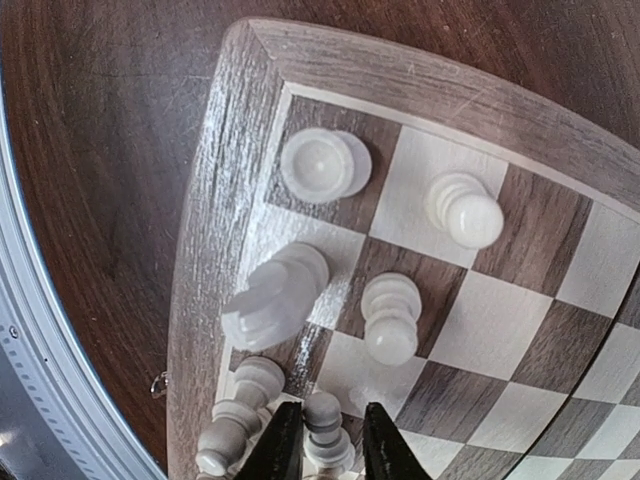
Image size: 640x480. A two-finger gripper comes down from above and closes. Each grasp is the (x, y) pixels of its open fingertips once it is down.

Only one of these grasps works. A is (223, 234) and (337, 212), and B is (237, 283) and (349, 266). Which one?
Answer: B

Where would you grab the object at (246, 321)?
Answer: [[238, 228], [351, 324]]

